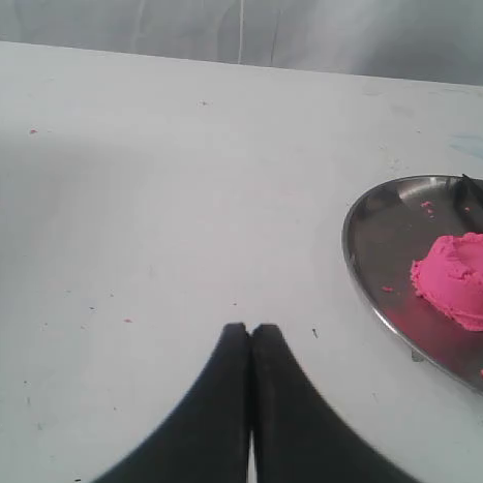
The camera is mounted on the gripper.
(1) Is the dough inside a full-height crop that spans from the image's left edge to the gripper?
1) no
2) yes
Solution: 1
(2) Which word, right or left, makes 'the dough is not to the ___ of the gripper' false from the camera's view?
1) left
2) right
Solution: 2
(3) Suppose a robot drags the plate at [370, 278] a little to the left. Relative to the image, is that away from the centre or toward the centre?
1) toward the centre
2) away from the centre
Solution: 1
